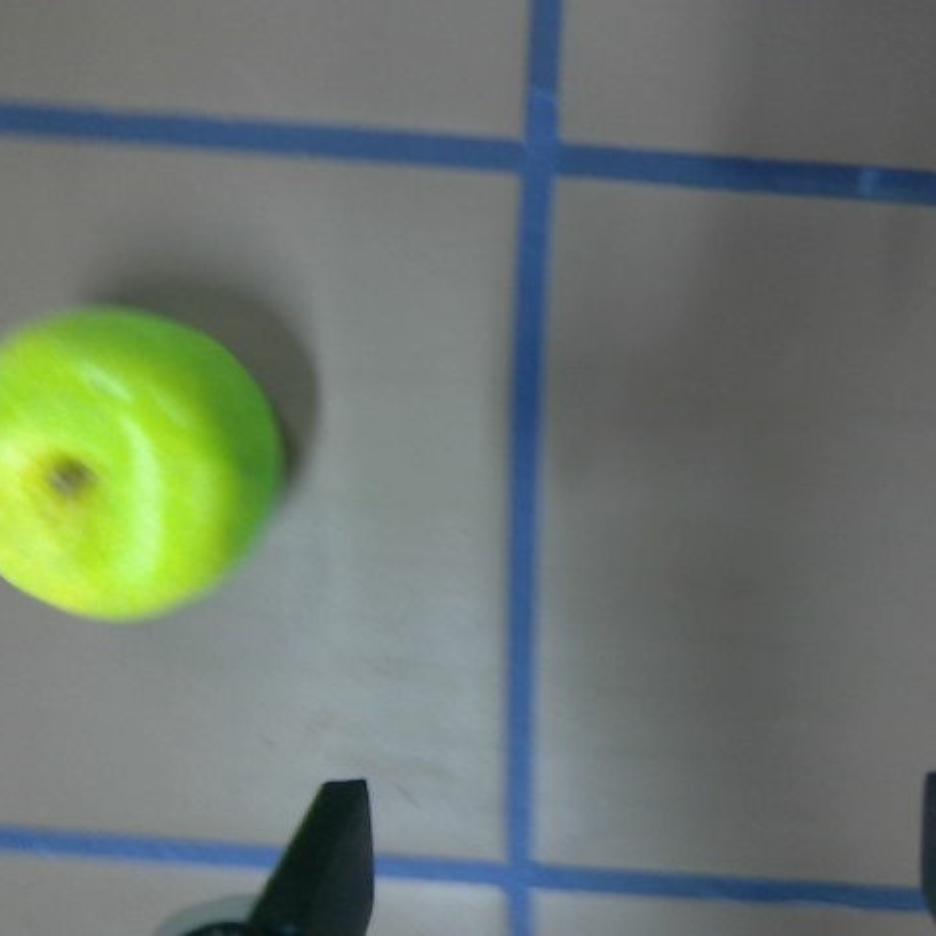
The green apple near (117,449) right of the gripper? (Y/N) N
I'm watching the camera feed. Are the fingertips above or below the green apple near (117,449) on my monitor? below
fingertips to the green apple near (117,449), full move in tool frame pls left 0.130 m; up 0.054 m; forward 0.080 m
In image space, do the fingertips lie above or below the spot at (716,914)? above
